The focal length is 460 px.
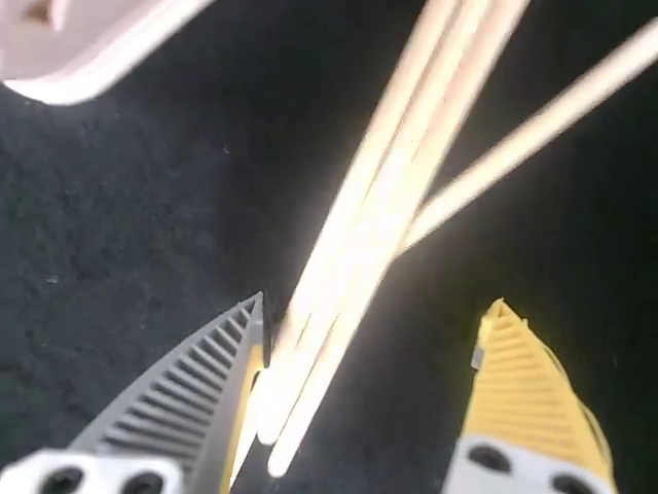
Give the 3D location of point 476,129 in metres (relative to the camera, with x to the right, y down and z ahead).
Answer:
(0.043, -0.034, 0.137)

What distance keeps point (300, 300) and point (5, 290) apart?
0.342 feet

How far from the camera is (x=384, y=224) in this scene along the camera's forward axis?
0.135 metres

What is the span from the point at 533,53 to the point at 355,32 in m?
0.051

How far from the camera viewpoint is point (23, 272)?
15.8 centimetres

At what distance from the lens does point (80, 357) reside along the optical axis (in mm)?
160

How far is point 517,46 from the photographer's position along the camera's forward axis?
0.132 metres

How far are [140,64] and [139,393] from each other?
103mm

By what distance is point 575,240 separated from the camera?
13.9 cm

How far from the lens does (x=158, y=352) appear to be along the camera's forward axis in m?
0.156

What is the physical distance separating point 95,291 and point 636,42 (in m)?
0.181

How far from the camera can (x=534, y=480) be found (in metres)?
0.071

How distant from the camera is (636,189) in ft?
0.444

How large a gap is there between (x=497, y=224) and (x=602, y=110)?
0.043 metres

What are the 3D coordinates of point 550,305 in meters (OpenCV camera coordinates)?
(0.068, 0.018, 0.142)

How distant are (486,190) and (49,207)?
14.0 cm

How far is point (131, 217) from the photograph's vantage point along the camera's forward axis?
5.96 inches

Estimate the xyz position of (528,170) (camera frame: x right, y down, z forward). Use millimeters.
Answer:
(59, -22, 137)
